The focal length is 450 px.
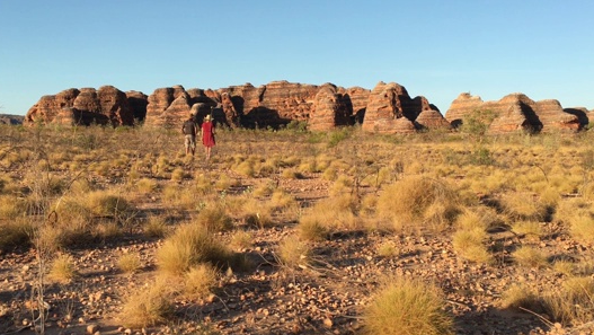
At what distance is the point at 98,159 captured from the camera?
14.7m

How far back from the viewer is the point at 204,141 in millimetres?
14252

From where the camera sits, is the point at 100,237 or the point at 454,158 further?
the point at 454,158

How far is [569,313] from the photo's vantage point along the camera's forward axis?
11.8ft

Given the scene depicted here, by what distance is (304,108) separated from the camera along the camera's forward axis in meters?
74.4

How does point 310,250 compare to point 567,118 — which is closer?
point 310,250

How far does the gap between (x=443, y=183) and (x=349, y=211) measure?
6.63 feet

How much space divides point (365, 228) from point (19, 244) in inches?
166

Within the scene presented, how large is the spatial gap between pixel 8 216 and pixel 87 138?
643 inches

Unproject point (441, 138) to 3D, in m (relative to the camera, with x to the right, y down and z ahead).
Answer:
(12.52, -2.55, 40.29)

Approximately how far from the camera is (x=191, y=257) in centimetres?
418

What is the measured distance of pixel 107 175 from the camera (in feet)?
37.2

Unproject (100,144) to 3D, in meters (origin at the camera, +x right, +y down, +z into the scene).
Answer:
(-9.11, -1.05, 20.65)

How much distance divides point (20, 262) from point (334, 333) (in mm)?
3270

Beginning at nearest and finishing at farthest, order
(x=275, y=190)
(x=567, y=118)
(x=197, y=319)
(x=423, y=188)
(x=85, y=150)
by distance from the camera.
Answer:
(x=197, y=319), (x=423, y=188), (x=275, y=190), (x=85, y=150), (x=567, y=118)

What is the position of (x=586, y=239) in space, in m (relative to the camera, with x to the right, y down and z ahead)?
(3.74, 0.93, 6.09)

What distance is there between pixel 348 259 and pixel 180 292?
76.3 inches

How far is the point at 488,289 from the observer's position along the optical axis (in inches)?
169

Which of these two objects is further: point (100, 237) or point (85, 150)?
point (85, 150)

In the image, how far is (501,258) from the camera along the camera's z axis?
515cm

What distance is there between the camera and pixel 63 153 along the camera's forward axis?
50.3 feet

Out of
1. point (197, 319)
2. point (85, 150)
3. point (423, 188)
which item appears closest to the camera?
point (197, 319)

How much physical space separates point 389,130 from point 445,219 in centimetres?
5050
